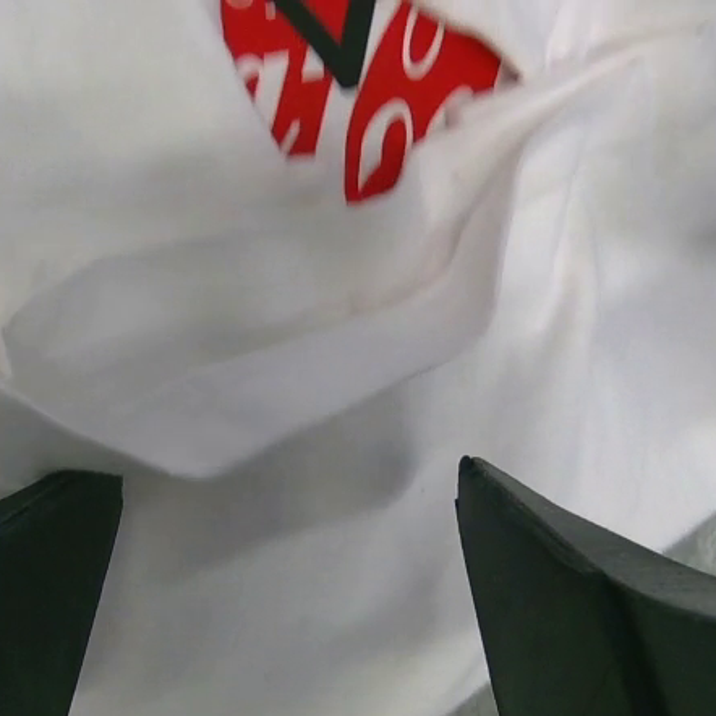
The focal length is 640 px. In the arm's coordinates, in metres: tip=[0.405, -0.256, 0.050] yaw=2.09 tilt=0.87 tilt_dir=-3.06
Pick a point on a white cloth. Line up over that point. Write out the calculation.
White cloth: pixel (156, 300)
Going straight down, the gripper lands at: (261, 454)
Offset right in the picture ≈ -0.026 m
Offset up in the picture ≈ 0.039 m
Picture right, in the arm's axes = (cos(yaw), sin(yaw)) = (cos(2.09), sin(2.09)) = (-0.496, 0.868)
Picture up, in the arm's axes = (-sin(yaw), cos(yaw)) = (-0.868, -0.496)
Move = offset right × picture right + offset up × picture up = -0.026 × (-0.496, 0.868) + 0.039 × (-0.868, -0.496) = (-0.021, -0.042) m
Target = tip + move = (0.405, -0.256) + (-0.021, -0.042) = (0.384, -0.298) m
Distance to move = √((-0.021)² + (-0.042)²) = 0.047 m
Already lined up (within 0.02 m)? 0.047 ≥ 0.02, so no
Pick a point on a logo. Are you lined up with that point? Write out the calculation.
Logo: pixel (353, 80)
Going straight down, the gripper lands at: (261, 454)
Offset right in the picture ≈ 0.030 m
Offset up in the picture ≈ 0.101 m
Picture right, in the arm's axes = (cos(yaw), sin(yaw)) = (cos(2.09), sin(2.09)) = (-0.496, 0.868)
Picture up, in the arm's axes = (-sin(yaw), cos(yaw)) = (-0.868, -0.496)
Move = offset right × picture right + offset up × picture up = 0.030 × (-0.496, 0.868) + 0.101 × (-0.868, -0.496) = (-0.103, -0.024) m
Target = tip + move = (0.405, -0.256) + (-0.103, -0.024) = (0.302, -0.280) m
Distance to move = √((-0.103)² + (-0.024)²) = 0.106 m
Lined up (within 0.02 m)? 0.106 ≥ 0.02, so no
